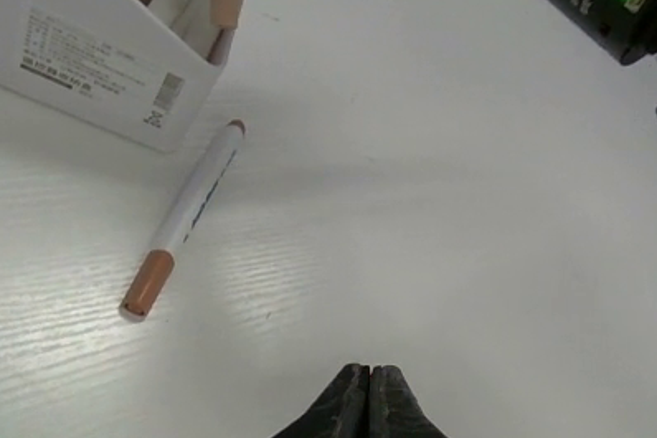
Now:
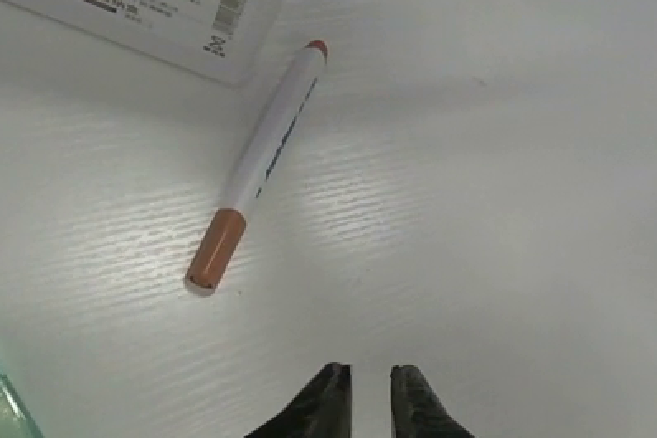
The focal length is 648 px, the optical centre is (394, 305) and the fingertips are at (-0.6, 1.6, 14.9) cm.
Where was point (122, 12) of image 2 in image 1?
[77, 88]
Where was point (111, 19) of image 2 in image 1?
[67, 93]
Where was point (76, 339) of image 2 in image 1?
[23, 352]
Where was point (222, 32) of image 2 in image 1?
[160, 108]
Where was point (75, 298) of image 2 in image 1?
[23, 318]
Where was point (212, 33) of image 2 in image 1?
[152, 109]
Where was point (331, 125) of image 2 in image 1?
[247, 188]
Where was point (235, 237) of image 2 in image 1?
[165, 273]
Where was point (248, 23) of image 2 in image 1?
[183, 102]
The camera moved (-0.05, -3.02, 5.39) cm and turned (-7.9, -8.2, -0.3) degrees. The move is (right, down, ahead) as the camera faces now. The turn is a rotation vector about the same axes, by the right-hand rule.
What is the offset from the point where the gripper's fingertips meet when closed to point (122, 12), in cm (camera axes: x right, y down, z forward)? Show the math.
Same point in image 1: (77, 88)
Lens distortion: small
Corrected for the turn = (77, 88) rotated by (7.9, 8.2, 0.3) degrees = (172, -2)
Shift in x = 172 - 122 = 50 px
Pixels from centre = 172 - 394 = -222 px
Depth = (focal length · move right - pixels from centre · move ahead) / shift = (648 · (-0.05) - (-222) · 5.39) / 50 = (-32.4 - (-1196.58)) / 50 = 1164.18 / 50 = 23.3 cm
Right of the camera = (x - centre x) · depth / focal length = (122 - 394) · 23.3 / 648 = -9.8 cm
Down from the camera = (y - centre y) · depth / focal length = (12 - 305) · 23.3 / 648 = -10.5 cm
Offset = (right, down, depth) - fingertips = (-9.8, -10.5, 23.3) - (-0.6, 1.6, 14.9) = (-9.2, -12.1, 8.4) cm
Would closing now pinch that exact spot? no
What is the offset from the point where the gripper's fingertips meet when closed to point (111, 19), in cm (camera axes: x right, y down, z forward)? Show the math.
Same point in image 1: (67, 93)
Lens distortion: small
Corrected for the turn = (67, 93) rotated by (7.9, 8.2, 0.3) degrees = (163, 4)
Shift in x = 163 - 111 = 52 px
Pixels from centre = 163 - 394 = -231 px
Depth = (focal length · move right - pixels from centre · move ahead) / shift = (648 · (-0.05) - (-231) · 5.39) / 52 = (-32.4 - (-1245.09)) / 52 = 1212.69 / 52 = 23.3 cm
Right of the camera ≈ -10.3 cm
Down from the camera ≈ -10.4 cm
Offset = (right, down, depth) - fingertips = (-10.3, -10.4, 23.3) - (-0.6, 1.6, 14.9) = (-9.7, -12.0, 8.4) cm
Would closing now pinch that exact spot? no
